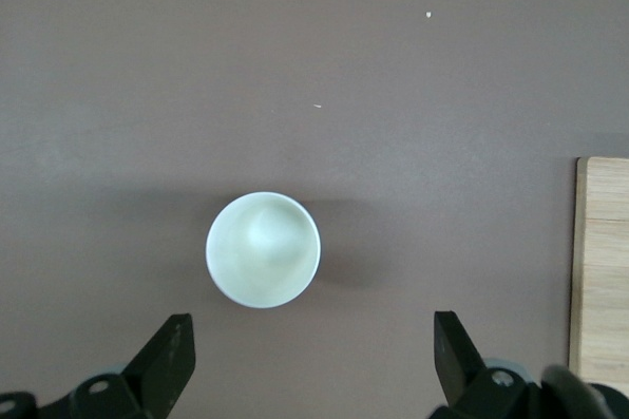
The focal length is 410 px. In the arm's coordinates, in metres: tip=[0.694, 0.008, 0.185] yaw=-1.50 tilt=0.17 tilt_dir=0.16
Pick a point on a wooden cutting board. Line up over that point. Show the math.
Wooden cutting board: at (627, 273)
Where the gripper would land: (328, 250)
Offset right in the image: about 0.246 m
Offset up in the image: about -0.019 m
Image right, in the arm's axes = (cos(yaw), sin(yaw)) = (cos(-1.50), sin(-1.50)) = (0.071, -0.997)
Image up, in the arm's axes = (-sin(yaw), cos(yaw)) = (0.997, 0.071)
Move = offset right * image right + offset up * image up = 0.246 * (0.071, -0.997) + (-0.019) * (0.997, 0.071) = (-0.001, -0.247) m
Goal = tip + move = (0.694, 0.008) + (-0.001, -0.247) = (0.693, -0.239) m
Length of the move = sqrt((-0.001)^2 + (-0.247)^2) = 0.247 m
Lined up already (within 0.02 m)? 0.247 >= 0.02, so no
